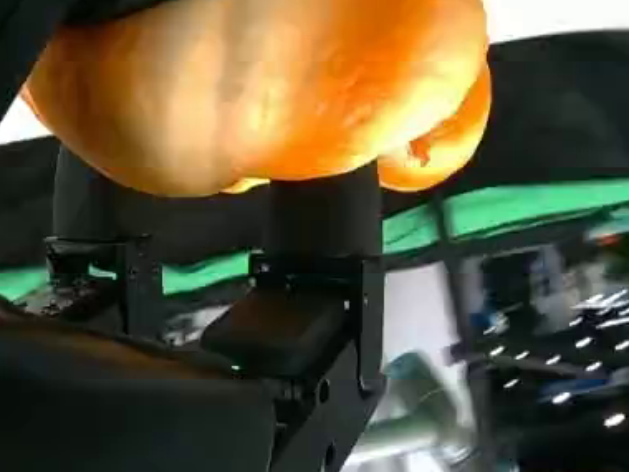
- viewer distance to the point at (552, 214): 1.03 m
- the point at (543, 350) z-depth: 4.74 m
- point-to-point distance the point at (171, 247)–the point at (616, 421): 4.57 m
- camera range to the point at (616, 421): 4.57 m
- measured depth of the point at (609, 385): 4.59 m
